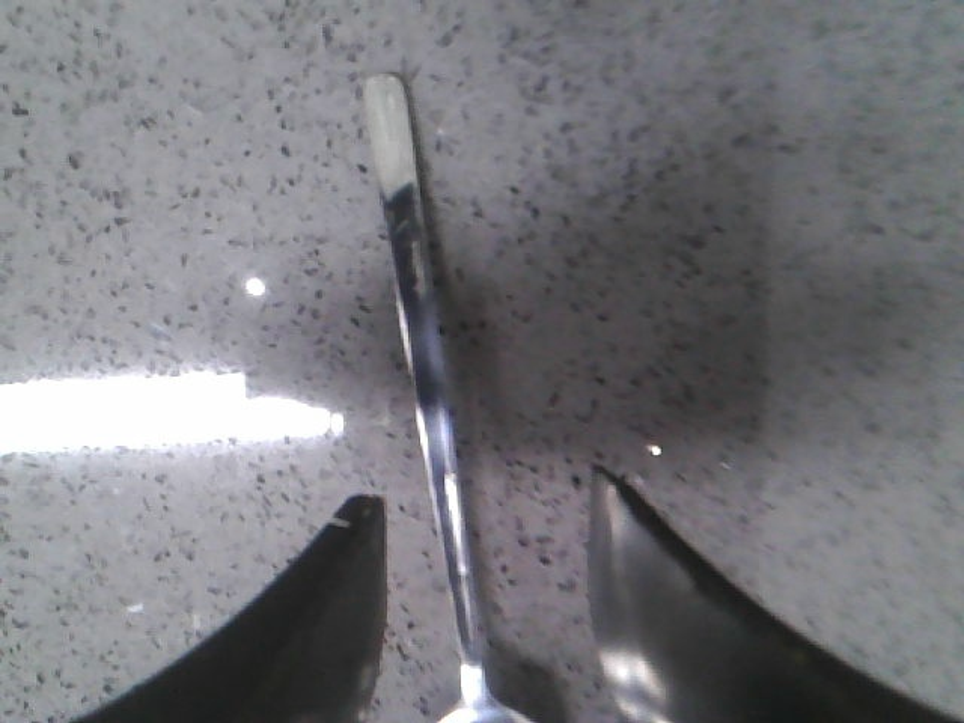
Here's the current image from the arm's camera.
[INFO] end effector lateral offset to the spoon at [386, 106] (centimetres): left by 2.3
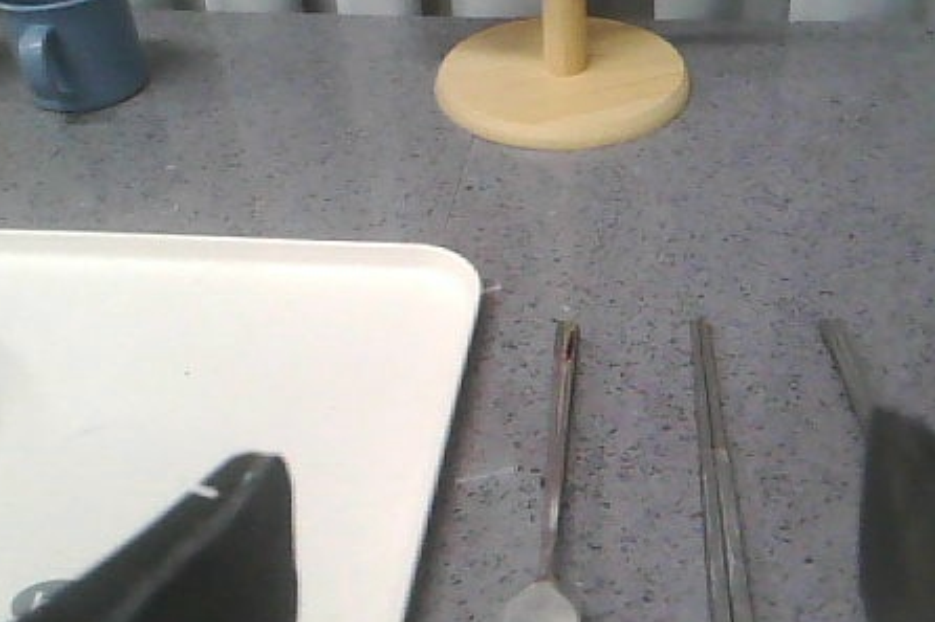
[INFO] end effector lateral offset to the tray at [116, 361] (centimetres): left by 18.6
